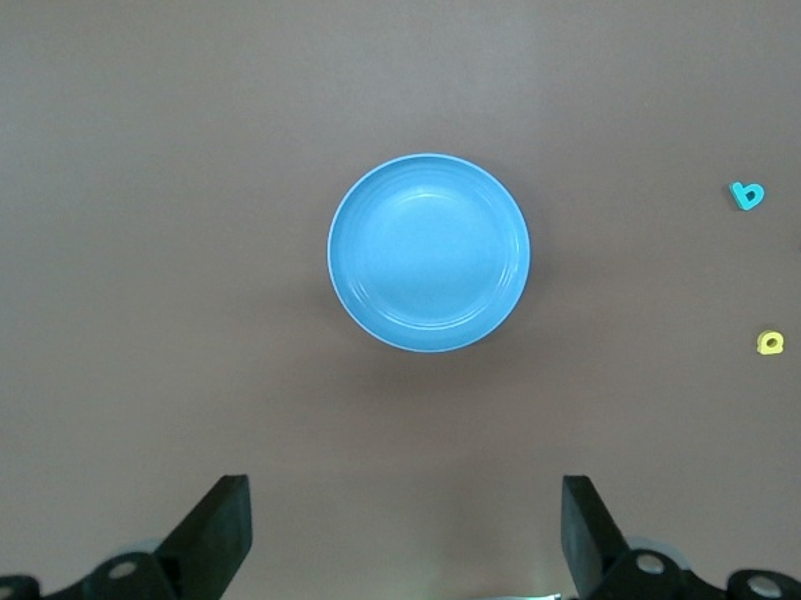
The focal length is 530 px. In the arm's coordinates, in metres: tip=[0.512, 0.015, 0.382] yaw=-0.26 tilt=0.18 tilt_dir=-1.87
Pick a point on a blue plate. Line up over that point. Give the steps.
Blue plate: pixel (429, 246)
Spot straight below the gripper: (433, 248)
Gap right in the image: about -0.004 m
Gap up in the image: about 0.002 m
Image right, in the arm's axes = (cos(yaw), sin(yaw)) = (cos(-0.26), sin(-0.26)) = (0.966, -0.257)
Image up, in the arm's axes = (-sin(yaw), cos(yaw)) = (0.257, 0.966)
Move = gap right * image right + gap up * image up = -0.004 * (0.966, -0.257) + 0.002 * (0.257, 0.966) = (-0.003, 0.003) m
Target = tip + move = (0.512, 0.015) + (-0.003, 0.003) = (0.509, 0.018) m
Length of the move = sqrt((-0.003)^2 + 0.003^2) = 0.004 m
Lined up before moving (within 0.02 m)? 0.004 < 0.02, so yes
